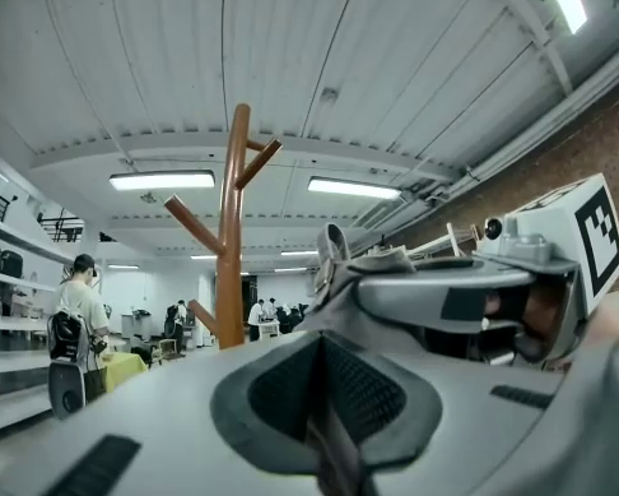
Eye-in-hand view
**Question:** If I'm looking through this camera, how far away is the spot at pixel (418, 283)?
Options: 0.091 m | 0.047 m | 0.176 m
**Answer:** 0.091 m

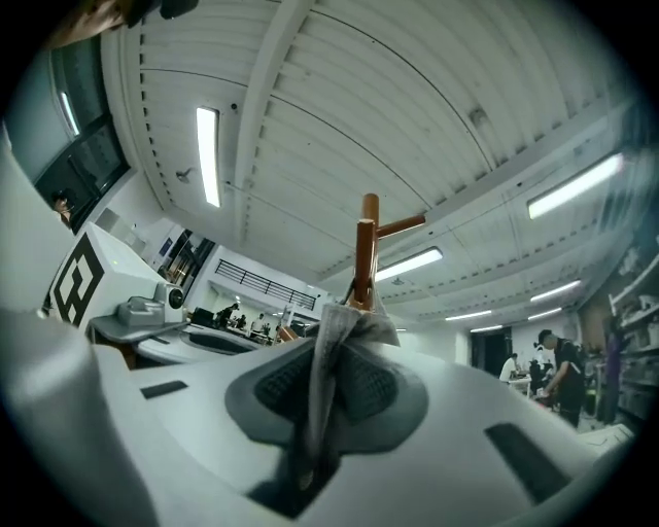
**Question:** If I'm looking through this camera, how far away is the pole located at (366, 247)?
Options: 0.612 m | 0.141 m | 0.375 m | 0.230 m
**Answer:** 0.141 m

